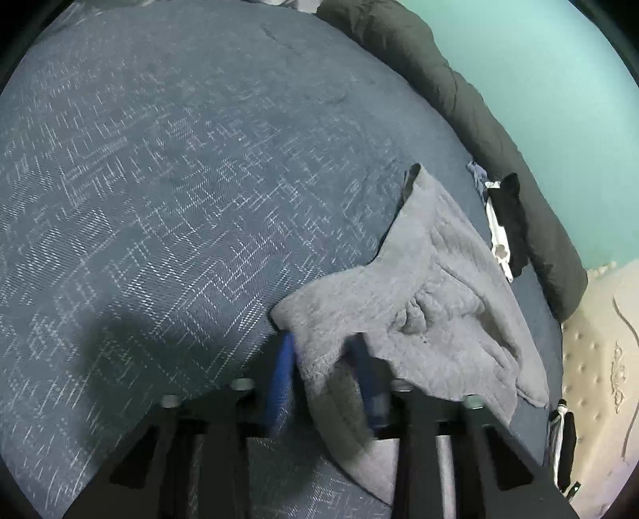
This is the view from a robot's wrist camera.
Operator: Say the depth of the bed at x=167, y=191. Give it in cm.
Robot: 11.5cm.
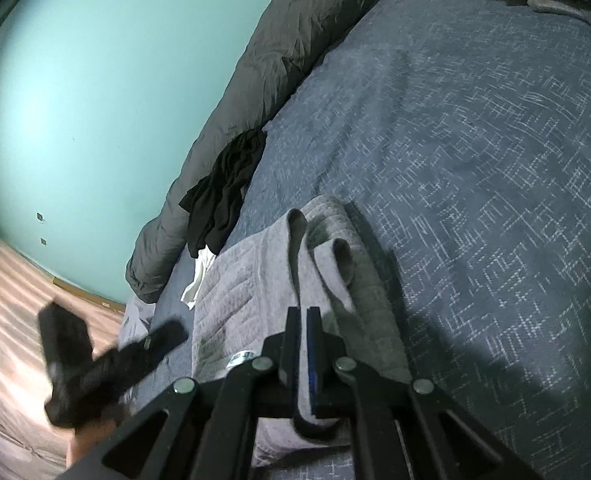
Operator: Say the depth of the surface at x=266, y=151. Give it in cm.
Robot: 67.9cm.
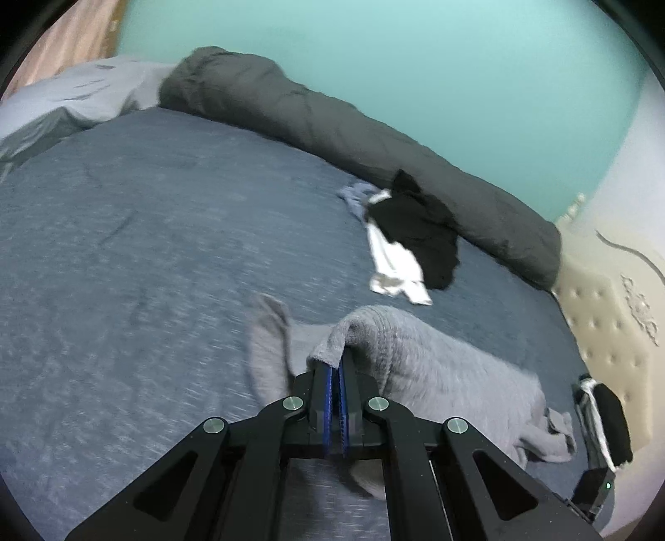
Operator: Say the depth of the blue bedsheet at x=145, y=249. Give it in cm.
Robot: 26.9cm.
